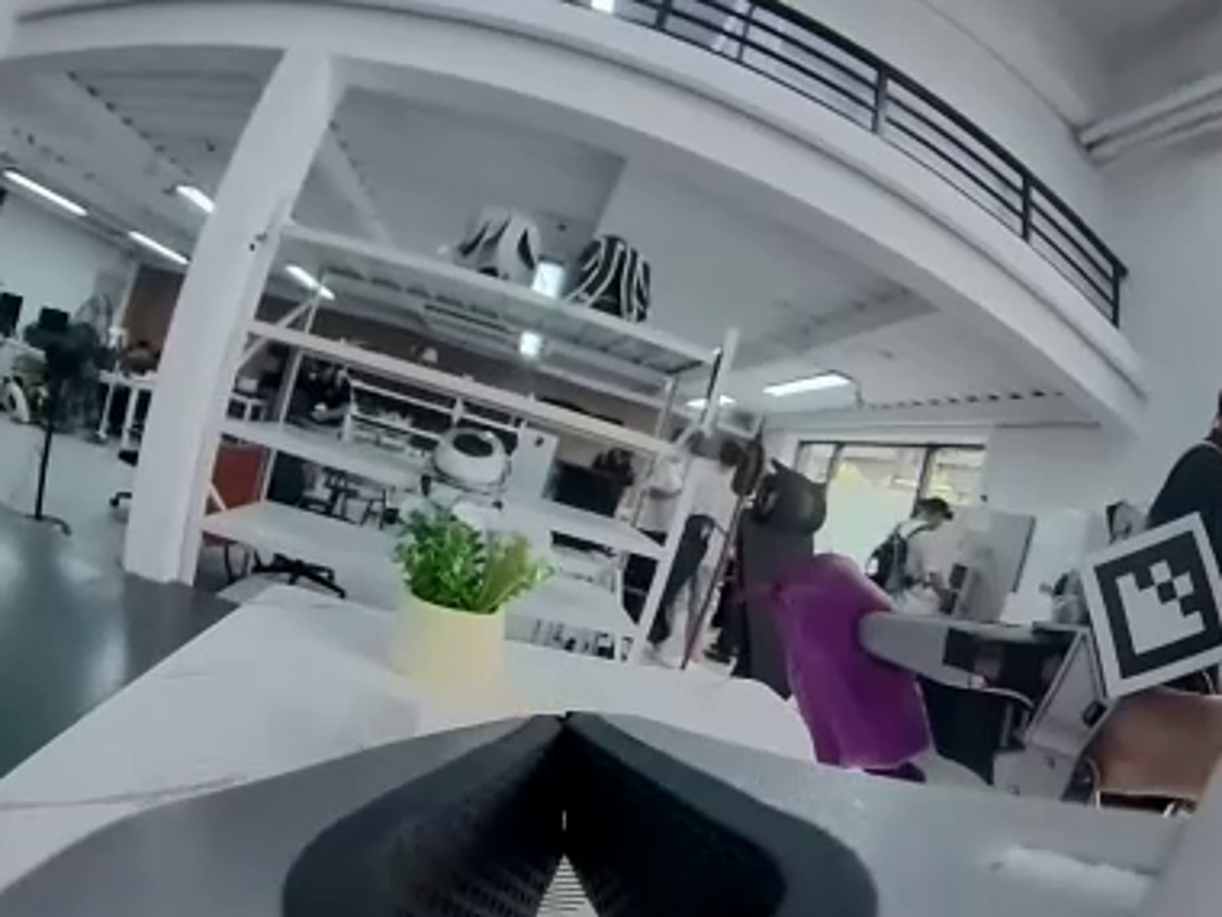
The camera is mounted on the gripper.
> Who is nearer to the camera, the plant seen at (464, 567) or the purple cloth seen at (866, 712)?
the purple cloth
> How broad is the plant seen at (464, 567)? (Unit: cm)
approximately 8.5 centimeters
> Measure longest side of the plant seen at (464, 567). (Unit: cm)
approximately 13.8 centimeters
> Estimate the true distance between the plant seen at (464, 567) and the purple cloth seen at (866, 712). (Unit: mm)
approximately 358 millimeters
